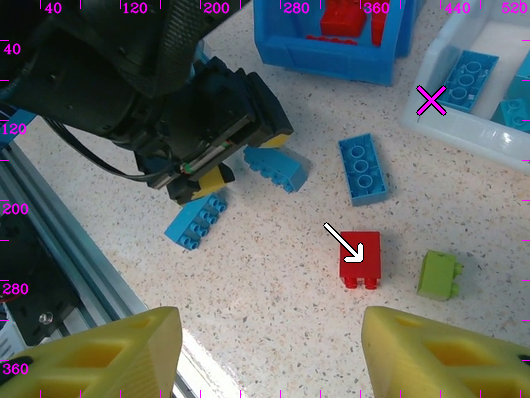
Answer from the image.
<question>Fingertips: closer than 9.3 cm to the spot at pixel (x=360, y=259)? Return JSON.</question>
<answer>{"result": false}</answer>
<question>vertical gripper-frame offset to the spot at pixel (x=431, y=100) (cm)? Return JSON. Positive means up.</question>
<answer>{"up_cm": 2.4}</answer>
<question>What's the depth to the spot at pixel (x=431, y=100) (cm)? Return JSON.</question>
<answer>{"result_cm": 30.2}</answer>
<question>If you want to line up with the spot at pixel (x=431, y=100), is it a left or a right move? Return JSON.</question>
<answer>{"result": "right"}</answer>
